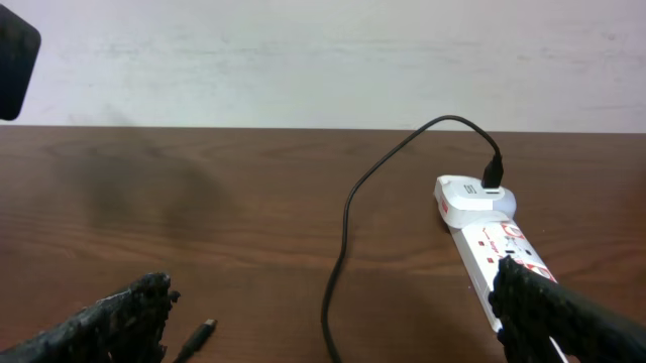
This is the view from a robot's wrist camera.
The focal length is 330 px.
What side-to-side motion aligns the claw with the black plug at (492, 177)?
Should be 6.6 in right.
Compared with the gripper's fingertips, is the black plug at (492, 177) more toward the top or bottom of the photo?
The black plug at (492, 177) is nearer the top of the photo than the gripper's fingertips.
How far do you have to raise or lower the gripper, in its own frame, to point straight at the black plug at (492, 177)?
The gripper should go 2.3 in down.
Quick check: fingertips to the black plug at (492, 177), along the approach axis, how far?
Approx. 8.6 in.
